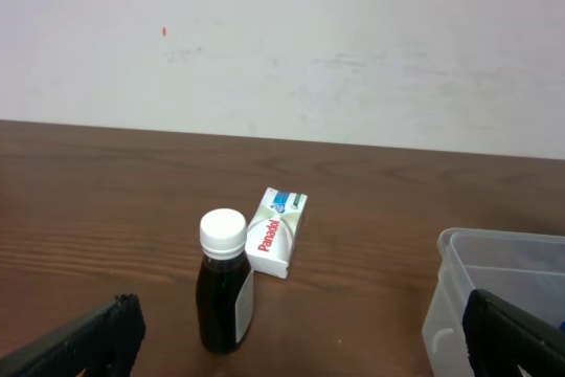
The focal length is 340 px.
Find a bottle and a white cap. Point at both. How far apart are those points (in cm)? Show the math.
Bottle: pixel (224, 288), depth ≈ 22.4 cm
White cap: pixel (222, 223), depth ≈ 21.9 cm
Difference in the image plane ≈ 4.3 cm
Depth difference = 22.4 - 21.9 = 0.5 cm
Straight-line distance = √(difference in the image plane² + depth difference²) = √(4.3² + 0.5²) = 4.3 cm
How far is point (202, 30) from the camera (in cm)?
52.2
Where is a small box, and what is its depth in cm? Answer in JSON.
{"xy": [273, 229], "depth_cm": 34.8}
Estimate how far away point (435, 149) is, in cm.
62.3
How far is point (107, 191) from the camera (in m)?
0.44
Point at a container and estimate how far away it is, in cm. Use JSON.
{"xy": [559, 275], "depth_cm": 26.7}
